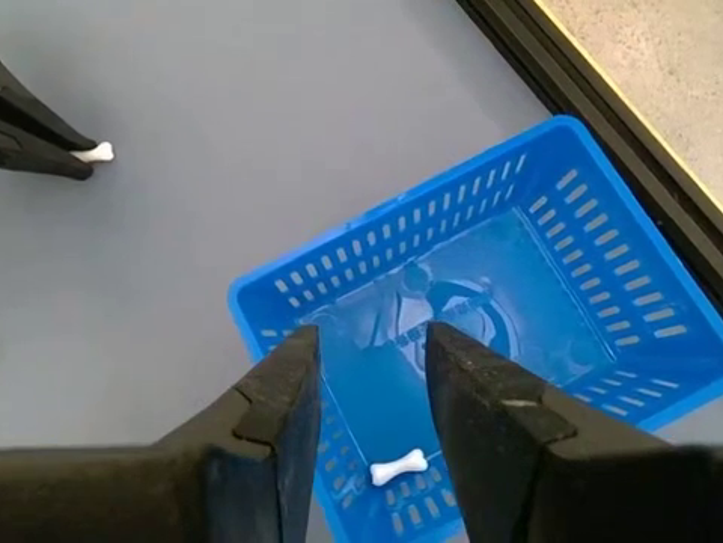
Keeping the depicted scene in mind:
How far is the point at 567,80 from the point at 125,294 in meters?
0.24

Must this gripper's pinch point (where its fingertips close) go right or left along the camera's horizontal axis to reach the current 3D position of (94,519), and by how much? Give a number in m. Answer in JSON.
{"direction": "left", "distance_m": 0.022}

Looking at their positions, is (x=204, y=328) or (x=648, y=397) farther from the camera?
(x=204, y=328)

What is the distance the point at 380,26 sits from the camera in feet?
0.88

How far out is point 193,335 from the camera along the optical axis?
0.769ft

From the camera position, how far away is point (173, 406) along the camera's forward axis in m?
0.23

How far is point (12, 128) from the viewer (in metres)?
0.22

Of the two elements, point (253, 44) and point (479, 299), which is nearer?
point (479, 299)

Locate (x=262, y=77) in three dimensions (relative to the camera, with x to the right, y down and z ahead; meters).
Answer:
(-0.054, -0.105, 0.263)

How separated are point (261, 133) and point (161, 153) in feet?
0.18

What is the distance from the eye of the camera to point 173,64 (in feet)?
0.88

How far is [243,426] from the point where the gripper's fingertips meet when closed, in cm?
5.0

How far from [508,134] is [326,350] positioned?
141 mm

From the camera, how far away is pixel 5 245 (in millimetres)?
247

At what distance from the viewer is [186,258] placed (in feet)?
0.80

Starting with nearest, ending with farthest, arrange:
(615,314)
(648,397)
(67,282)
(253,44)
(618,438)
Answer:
(618,438), (648,397), (615,314), (67,282), (253,44)

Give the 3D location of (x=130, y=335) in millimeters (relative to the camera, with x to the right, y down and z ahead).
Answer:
(-115, 32, 235)

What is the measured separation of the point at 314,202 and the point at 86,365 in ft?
0.46

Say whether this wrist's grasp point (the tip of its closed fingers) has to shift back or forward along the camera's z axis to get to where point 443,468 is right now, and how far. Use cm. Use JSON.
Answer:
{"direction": "forward", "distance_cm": 9.8}

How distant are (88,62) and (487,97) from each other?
22.4cm

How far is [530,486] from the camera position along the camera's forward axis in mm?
63

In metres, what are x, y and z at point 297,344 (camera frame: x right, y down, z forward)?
(-0.012, 0.014, 0.092)

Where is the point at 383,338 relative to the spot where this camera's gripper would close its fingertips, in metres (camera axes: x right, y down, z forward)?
(0.008, 0.012, 0.120)

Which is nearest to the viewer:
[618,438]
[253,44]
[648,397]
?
[618,438]

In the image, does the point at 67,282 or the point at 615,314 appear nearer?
the point at 615,314

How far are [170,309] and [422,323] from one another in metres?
0.12

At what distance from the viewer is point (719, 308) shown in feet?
0.74
